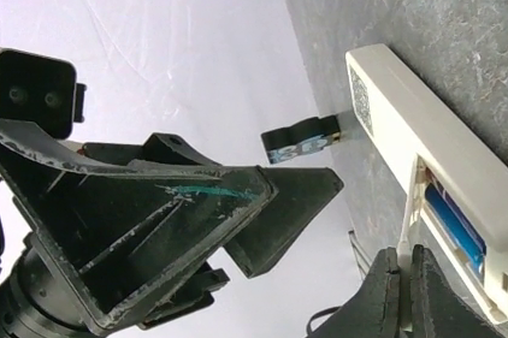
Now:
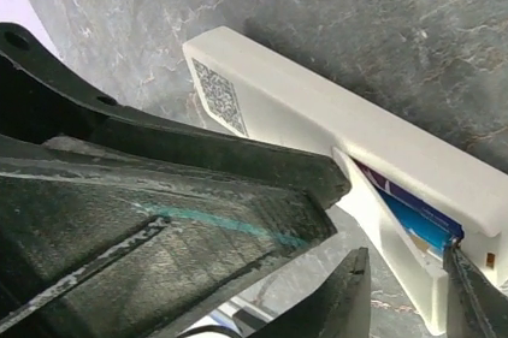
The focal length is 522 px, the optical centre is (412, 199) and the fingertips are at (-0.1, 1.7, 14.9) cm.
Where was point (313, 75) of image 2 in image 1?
[424, 87]
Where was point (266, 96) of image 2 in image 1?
[385, 102]
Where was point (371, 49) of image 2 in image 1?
[451, 69]
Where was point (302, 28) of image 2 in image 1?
[415, 47]
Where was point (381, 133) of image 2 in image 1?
[452, 144]
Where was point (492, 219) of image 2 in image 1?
[505, 238]
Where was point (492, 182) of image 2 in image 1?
out of view
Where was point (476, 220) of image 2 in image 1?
[491, 237]
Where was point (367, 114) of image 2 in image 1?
[448, 126]
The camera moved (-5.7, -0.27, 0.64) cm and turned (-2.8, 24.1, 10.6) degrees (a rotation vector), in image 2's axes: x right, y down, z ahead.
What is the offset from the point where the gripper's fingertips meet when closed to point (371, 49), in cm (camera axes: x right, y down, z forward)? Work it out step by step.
Match in image 1: (451, 69)
Lens distortion: small
With the camera's turn undone = (451, 69) rotated by (2.8, -24.1, -10.6) degrees = (194, 47)
Shift in x = 194 - 371 = -177 px
Pixels from centre = 194 - 412 = -218 px
Depth = (focal length * move right - pixels from centre * move ahead) / shift = (522 * (-5.7) - (-218) * 0.64) / (-177) = (-2975.4 - (-139.52)) / (-177) = -2835.88 / (-177) = 16.0 cm
Right of the camera = (x - centre x) * depth / focal length = (371 - 412) * 16.0 / 522 = -1.3 cm
Down from the camera = (y - centre y) * depth / focal length = (49 - 199) * 16.0 / 522 = -4.6 cm
Offset = (right, down, depth) - fingertips = (-1.3, -4.6, 16.0) - (-0.1, 1.7, 14.9) = (-1.2, -6.3, 1.1) cm
Would closing now pinch that exact spot? no
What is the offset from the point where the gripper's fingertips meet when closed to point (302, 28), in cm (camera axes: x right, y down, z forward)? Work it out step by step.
Match in image 1: (415, 47)
Lens distortion: small
With the camera's turn undone = (415, 47) rotated by (2.8, -24.1, -10.6) degrees = (145, 25)
Shift in x = 145 - 302 = -157 px
Pixels from centre = 145 - 412 = -267 px
Depth = (focal length * move right - pixels from centre * move ahead) / shift = (522 * (-5.7) - (-267) * 0.64) / (-157) = (-2975.4 - (-170.88)) / (-157) = -2804.52 / (-157) = 17.9 cm
Right of the camera = (x - centre x) * depth / focal length = (302 - 412) * 17.9 / 522 = -3.8 cm
Down from the camera = (y - centre y) * depth / focal length = (28 - 199) * 17.9 / 522 = -5.9 cm
Offset = (right, down, depth) - fingertips = (-3.8, -5.9, 17.9) - (-0.1, 1.7, 14.9) = (-3.7, -7.6, 3.0) cm
Would closing now pinch that exact spot? no
